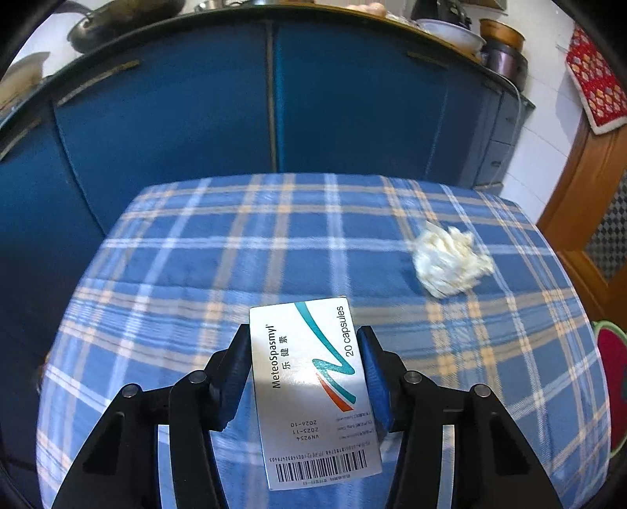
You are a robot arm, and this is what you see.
Operator: How far do you reckon the surface at x=411, y=107 is from the surface at x=443, y=301? Reply in plain English.
Robot: Roughly 52.2cm in a straight line.
Operator: Which is the closer of the two, the surface at x=319, y=410 or the surface at x=443, y=301? Reply in plain English.
Robot: Looks like the surface at x=319, y=410.
Operator: What distance is the surface at x=411, y=107 from the camera at? Reply in plain English.
Robot: Roughly 44.8cm.
Operator: Taking depth into account, what's the distance between the surface at x=319, y=410 and the surface at x=438, y=369? Reply in plain English.
Robot: Around 8.5cm, point to point.
Operator: the surface at x=203, y=181 further from lens than the surface at x=438, y=369
Yes or no?
Robot: yes
